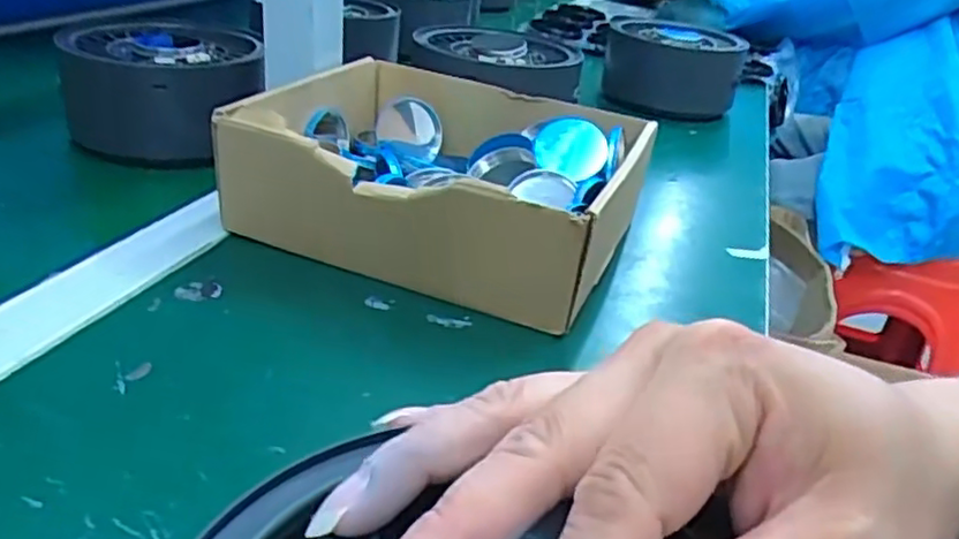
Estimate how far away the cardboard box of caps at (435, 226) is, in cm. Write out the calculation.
Endpoints: (210, 125), (629, 229)
Actual span ≈ 25.7 cm
Span in pixels = √((629 − 210)² + (229 − 125)²) = 432 px
Focal length ≈ 740 px
Distance from the camera = focal length × actual span ÷ span in pixels = 740 × 25.7 ÷ 432 = 44.0 cm
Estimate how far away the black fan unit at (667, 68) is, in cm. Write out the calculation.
Endpoints: (603, 68), (743, 68)
Actual span ≈ 14.5 cm
Span in pixels = 743 − 603 = 140 px
Distance from the camera = focal length × actual span ÷ span in pixels = 740 × 14.5 ÷ 140 = 76.6 cm
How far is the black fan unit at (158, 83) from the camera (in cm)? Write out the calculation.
Endpoints: (61, 90), (263, 90)
Actual span ≈ 14.2 cm
Span in pixels = 263 − 61 = 202 px
Distance from the camera = focal length × actual span ÷ span in pixels = 740 × 14.2 ÷ 202 = 52.0 cm
